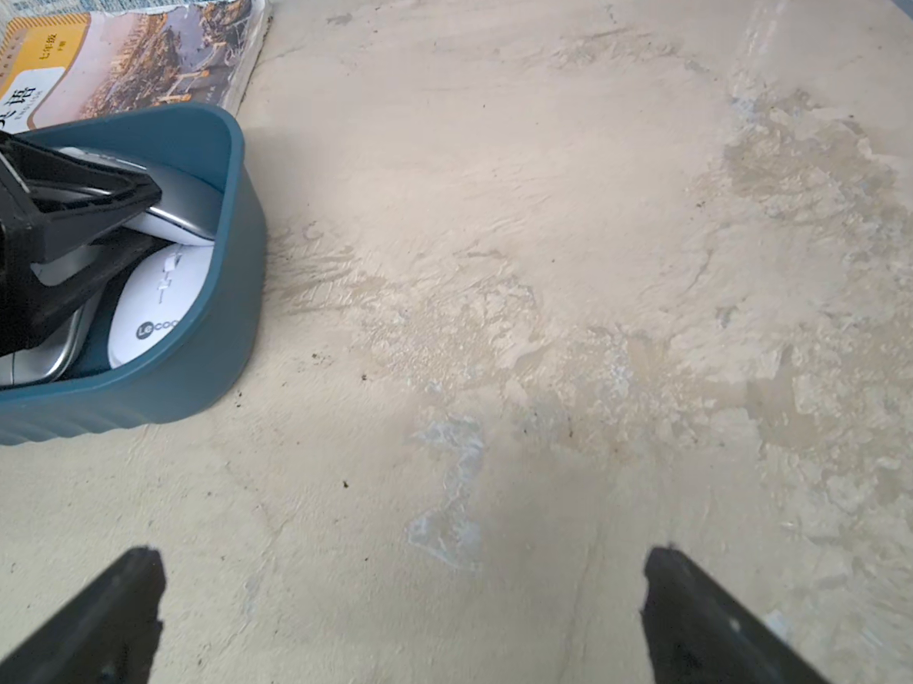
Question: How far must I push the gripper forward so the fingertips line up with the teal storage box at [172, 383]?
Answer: 122 mm

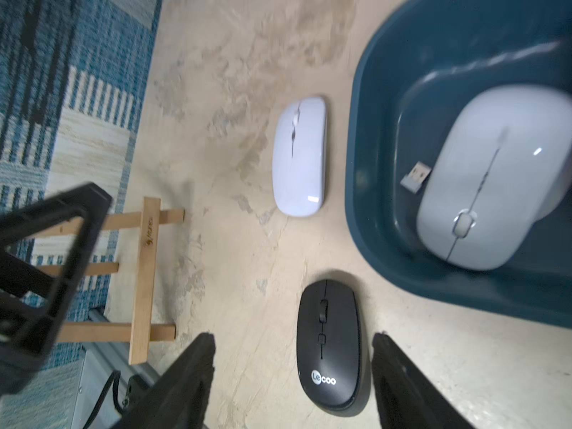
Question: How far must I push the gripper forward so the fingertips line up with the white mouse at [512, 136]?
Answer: 81 mm

